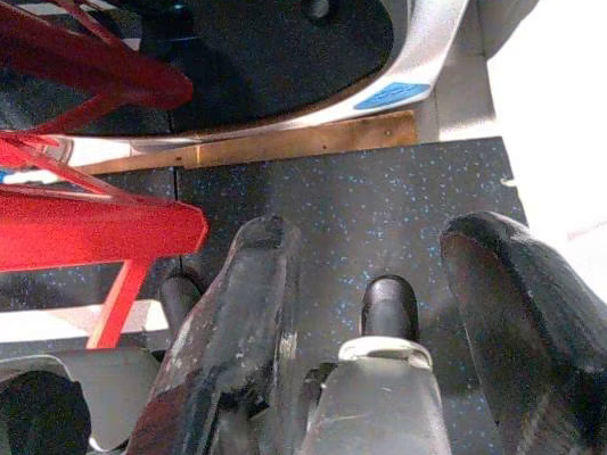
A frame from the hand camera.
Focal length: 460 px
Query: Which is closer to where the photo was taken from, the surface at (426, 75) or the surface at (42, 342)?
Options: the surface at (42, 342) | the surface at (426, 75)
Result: the surface at (426, 75)
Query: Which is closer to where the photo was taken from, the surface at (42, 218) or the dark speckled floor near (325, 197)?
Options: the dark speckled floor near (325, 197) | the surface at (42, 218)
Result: the surface at (42, 218)
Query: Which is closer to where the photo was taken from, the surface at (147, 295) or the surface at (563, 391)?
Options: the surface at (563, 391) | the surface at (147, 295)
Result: the surface at (563, 391)
